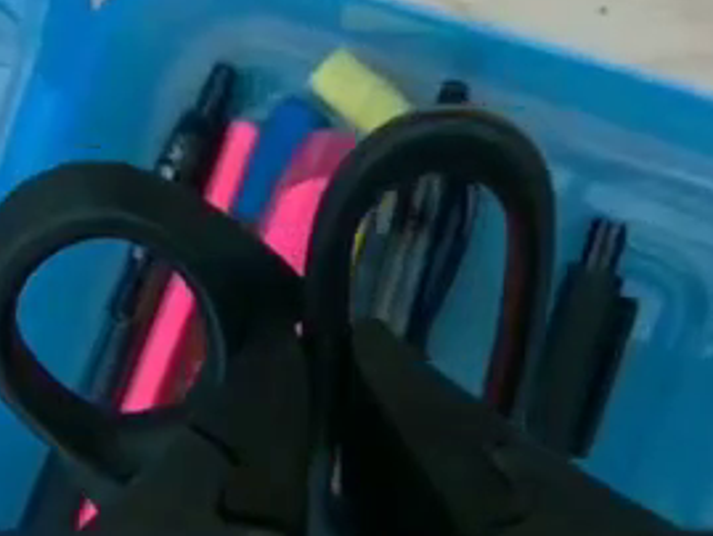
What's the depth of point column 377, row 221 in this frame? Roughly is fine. Roughly 6 inches
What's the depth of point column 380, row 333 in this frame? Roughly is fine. Roughly 4 inches
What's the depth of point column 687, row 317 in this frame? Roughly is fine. Roughly 6 inches
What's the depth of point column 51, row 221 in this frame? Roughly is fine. Roughly 4 inches
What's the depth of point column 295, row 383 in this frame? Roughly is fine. Roughly 3 inches
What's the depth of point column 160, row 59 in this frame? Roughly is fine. Roughly 6 inches
